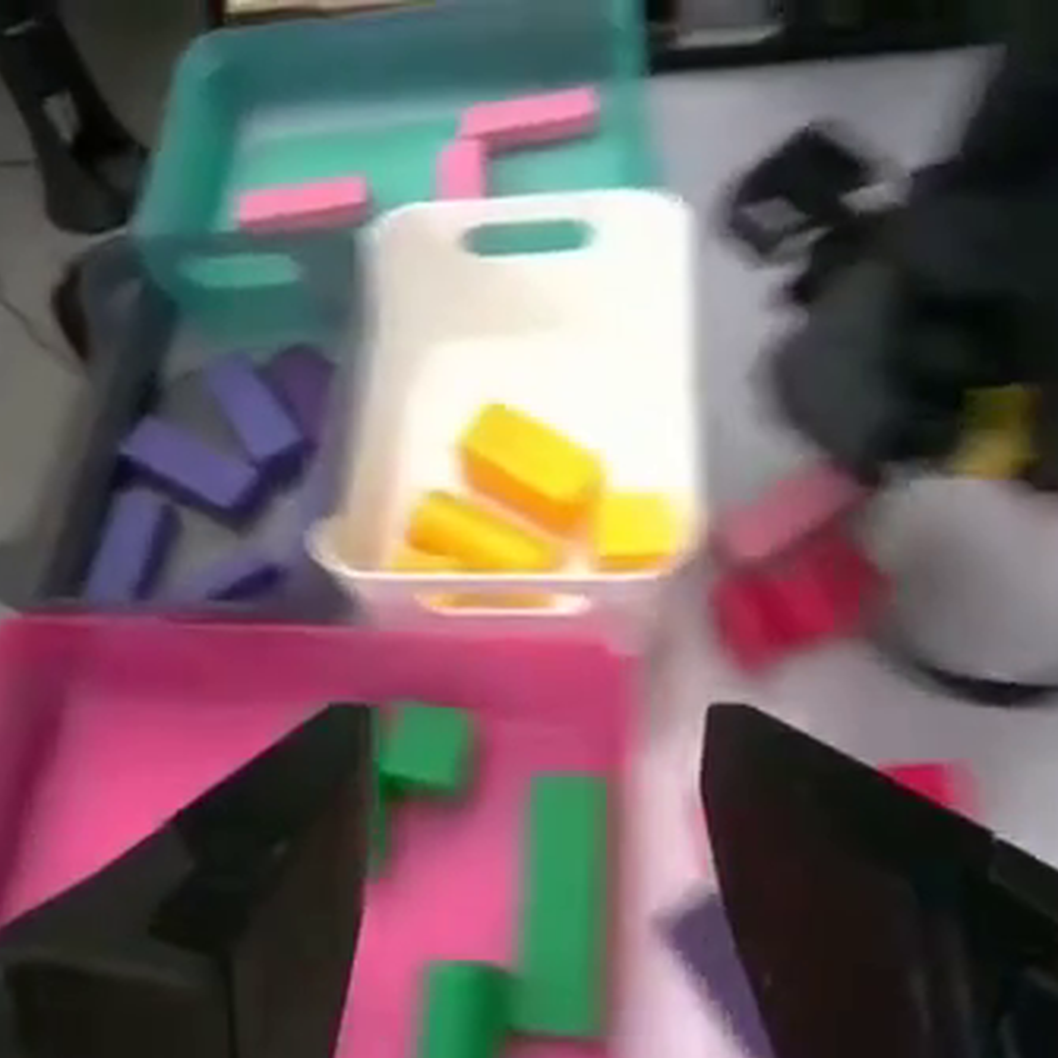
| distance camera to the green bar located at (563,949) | 35.0 centimeters. |
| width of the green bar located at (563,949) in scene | 3.0 centimeters. |
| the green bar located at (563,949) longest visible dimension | 9.0 centimeters. |
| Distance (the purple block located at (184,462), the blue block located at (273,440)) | 4.4 centimeters. |
